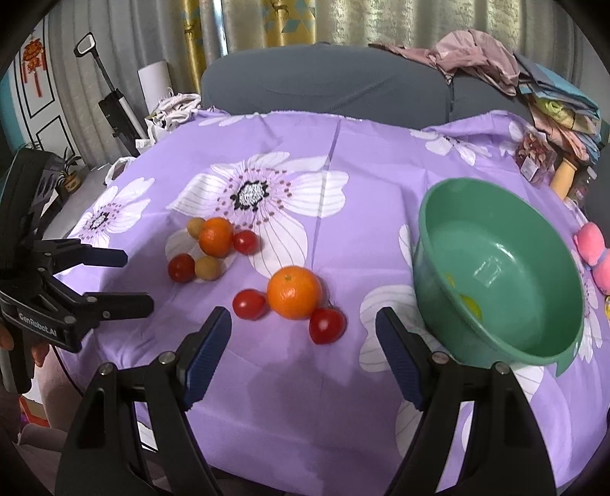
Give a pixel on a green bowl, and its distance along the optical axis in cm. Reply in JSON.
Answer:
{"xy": [495, 244], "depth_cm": 22.0}

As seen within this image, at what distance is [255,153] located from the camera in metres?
0.368

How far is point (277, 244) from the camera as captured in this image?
253 millimetres

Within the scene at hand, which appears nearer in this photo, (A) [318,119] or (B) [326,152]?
(B) [326,152]

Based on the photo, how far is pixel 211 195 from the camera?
30.3 cm

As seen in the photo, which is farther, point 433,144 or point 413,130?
point 413,130

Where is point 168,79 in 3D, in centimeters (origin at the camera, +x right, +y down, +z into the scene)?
(-72.3, -89.4, 82.2)

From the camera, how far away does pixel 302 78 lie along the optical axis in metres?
0.523

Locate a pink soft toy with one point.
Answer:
[593, 252]

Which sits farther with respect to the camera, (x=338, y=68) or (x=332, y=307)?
(x=338, y=68)

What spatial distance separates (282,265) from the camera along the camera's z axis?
0.774ft

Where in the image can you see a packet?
(533, 164)

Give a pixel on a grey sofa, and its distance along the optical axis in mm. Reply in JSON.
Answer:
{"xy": [324, 87], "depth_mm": 522}

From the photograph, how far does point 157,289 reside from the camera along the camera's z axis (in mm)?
209

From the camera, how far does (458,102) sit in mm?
427

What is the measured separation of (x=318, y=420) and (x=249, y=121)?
0.585 meters

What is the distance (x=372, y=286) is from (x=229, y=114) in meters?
0.694

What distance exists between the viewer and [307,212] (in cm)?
27.0

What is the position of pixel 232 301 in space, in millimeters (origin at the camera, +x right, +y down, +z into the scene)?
(-70, 49, 210)

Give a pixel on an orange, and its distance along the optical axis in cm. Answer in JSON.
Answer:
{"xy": [293, 292], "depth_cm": 17.6}

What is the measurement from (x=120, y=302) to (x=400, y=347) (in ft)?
0.518

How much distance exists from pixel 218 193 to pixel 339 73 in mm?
483

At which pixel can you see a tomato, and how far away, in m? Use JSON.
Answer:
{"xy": [248, 304], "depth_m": 0.186}
